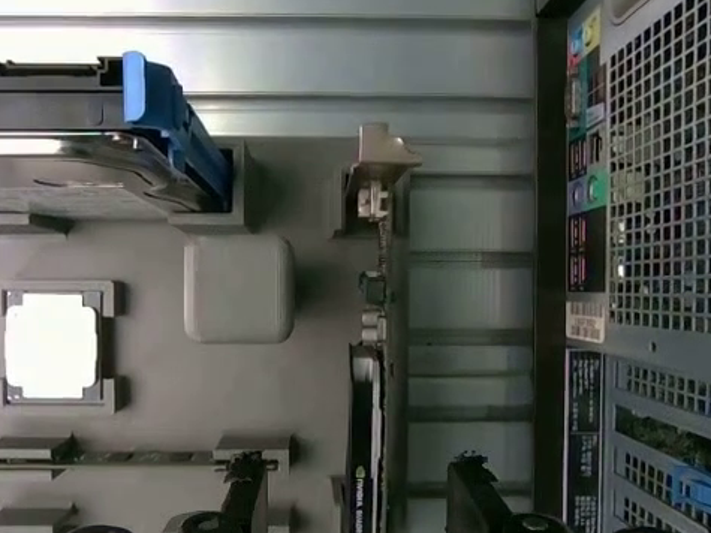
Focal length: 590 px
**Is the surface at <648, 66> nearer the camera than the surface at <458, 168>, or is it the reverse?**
surface at <648, 66>

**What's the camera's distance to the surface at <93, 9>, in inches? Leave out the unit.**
11.8

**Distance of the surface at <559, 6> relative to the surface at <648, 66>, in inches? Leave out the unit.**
2.9

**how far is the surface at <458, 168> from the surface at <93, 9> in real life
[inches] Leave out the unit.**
8.0

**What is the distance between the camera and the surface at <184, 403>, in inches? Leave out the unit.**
11.3

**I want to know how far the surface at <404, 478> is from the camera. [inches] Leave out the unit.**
11.7

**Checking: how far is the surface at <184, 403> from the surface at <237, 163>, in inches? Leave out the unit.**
4.8

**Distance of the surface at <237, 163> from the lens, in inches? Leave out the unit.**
10.1

